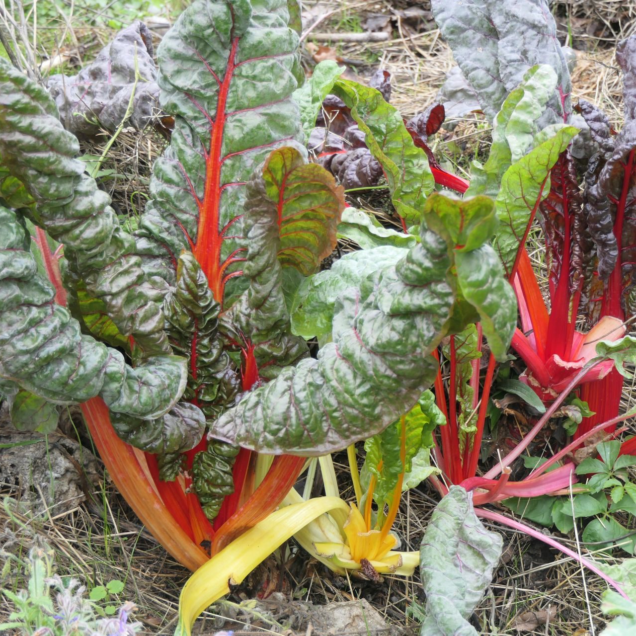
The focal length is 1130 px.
Estimate how far the crinkled leaf at x=359, y=359 lies from the dark red chard leaf at x=631, y=161 in the physical scene. Tell me briefly. Somewhere around 35.7 centimetres.
